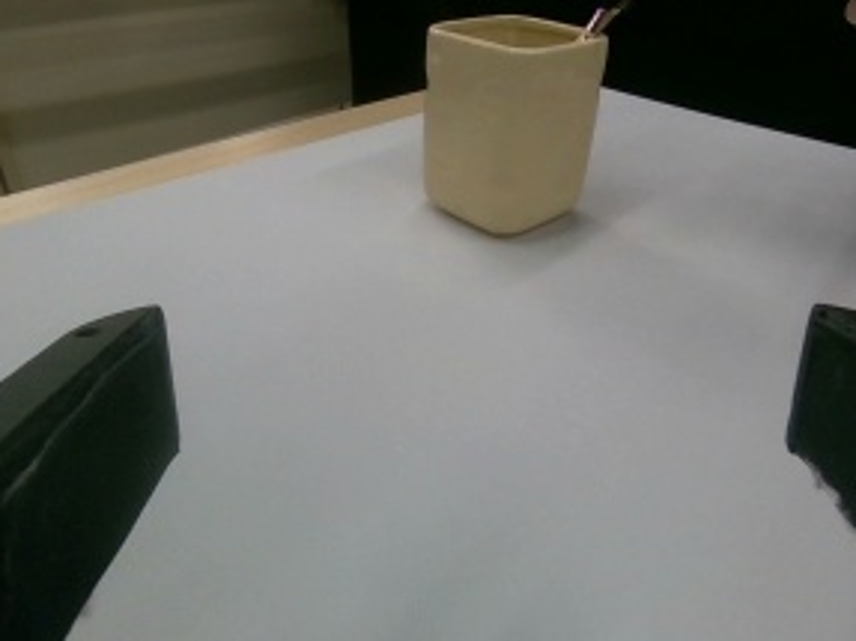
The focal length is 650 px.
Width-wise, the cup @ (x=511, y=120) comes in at 10cm.
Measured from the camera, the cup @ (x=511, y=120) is 34cm away.
